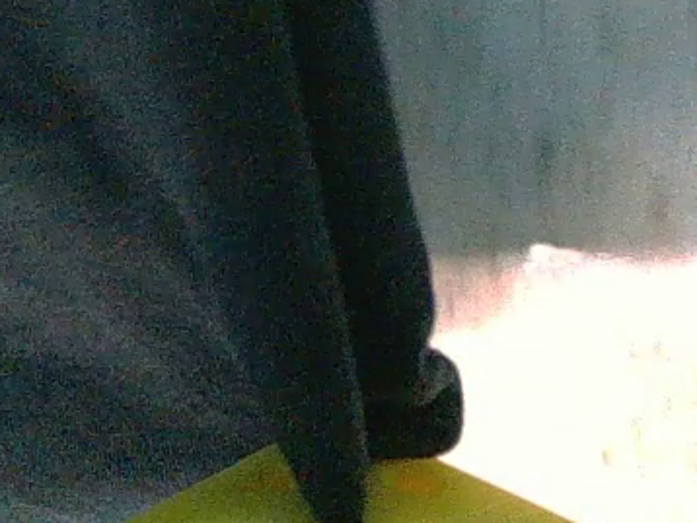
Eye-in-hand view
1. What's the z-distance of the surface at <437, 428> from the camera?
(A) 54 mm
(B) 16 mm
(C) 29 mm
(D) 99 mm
D
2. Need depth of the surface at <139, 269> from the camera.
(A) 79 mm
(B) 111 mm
B
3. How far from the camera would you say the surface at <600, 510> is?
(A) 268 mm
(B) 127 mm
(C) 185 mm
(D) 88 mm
B
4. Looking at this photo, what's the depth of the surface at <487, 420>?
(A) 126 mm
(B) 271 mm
A
